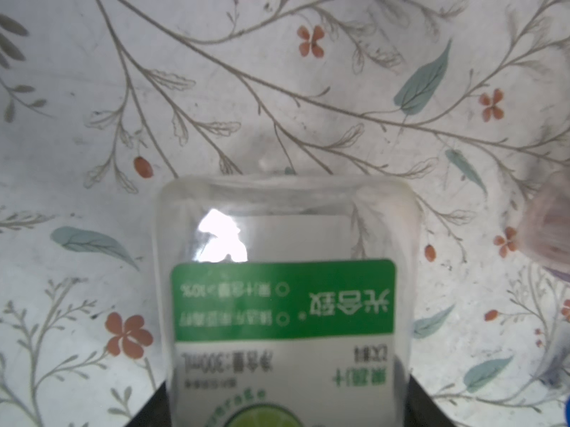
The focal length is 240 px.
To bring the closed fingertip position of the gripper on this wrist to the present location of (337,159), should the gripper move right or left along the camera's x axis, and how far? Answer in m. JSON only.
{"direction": "right", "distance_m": 0.023}

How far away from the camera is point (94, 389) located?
0.100m

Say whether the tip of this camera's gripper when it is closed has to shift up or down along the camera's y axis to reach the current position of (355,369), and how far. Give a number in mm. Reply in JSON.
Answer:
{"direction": "up", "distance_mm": 18}

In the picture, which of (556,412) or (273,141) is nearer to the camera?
(273,141)

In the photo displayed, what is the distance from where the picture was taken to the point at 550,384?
134mm

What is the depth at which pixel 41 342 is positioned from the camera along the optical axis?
0.096m

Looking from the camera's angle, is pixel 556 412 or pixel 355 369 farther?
pixel 556 412

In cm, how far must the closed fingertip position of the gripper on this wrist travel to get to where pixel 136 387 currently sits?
6.6

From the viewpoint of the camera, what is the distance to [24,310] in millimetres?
94

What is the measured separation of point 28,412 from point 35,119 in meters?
0.109

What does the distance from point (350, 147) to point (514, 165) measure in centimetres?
8.5

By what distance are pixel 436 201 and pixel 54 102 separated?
6.31 inches

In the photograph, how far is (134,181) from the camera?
94 mm

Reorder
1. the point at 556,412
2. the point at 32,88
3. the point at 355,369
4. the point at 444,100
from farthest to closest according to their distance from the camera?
the point at 556,412 → the point at 444,100 → the point at 32,88 → the point at 355,369

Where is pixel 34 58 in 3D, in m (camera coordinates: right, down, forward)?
(-0.088, -0.051, 0.086)

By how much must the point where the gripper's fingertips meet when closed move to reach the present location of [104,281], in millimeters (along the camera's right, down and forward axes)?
(-73, -25, 3)

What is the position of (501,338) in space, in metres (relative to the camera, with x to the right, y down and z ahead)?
(0.115, 0.062, 0.126)

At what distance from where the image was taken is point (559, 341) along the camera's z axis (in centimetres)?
13.1

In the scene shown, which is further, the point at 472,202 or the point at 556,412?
the point at 556,412

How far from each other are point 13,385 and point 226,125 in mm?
129

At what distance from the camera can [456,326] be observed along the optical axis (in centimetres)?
12.1

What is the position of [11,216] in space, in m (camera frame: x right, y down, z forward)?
(-0.102, 0.001, 0.090)

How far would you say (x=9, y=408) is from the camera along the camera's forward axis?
97 mm

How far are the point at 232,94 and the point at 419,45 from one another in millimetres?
83

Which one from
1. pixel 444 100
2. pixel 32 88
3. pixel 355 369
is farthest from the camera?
pixel 444 100

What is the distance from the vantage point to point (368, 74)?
0.102m

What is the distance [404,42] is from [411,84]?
0.053ft
